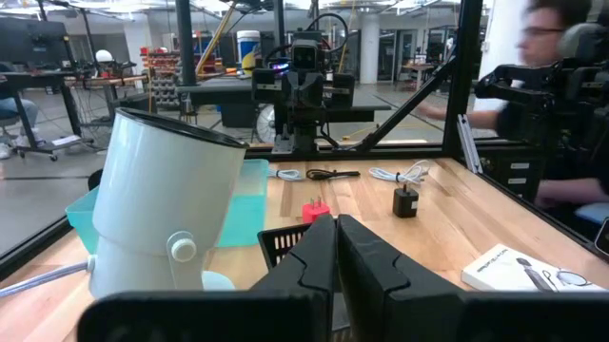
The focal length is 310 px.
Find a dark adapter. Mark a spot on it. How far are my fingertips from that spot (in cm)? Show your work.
Where the fingertips would meet: pixel (335, 226), depth ≈ 11.0 cm
Dark adapter: pixel (404, 195), depth ≈ 49.1 cm
Forward = object depth - fingertip depth = 49.1 - 11.0 = 38.1 cm
Right of the fingertips ≈ 14.5 cm
Down from the fingertips ≈ 1.7 cm
Straight-line distance = √(forward² + right² + down²) = √(38.1² + 14.5² + 1.7²) = 40.8 cm
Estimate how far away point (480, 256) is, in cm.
39.7
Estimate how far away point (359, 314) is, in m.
0.08
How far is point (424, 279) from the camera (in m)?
0.06
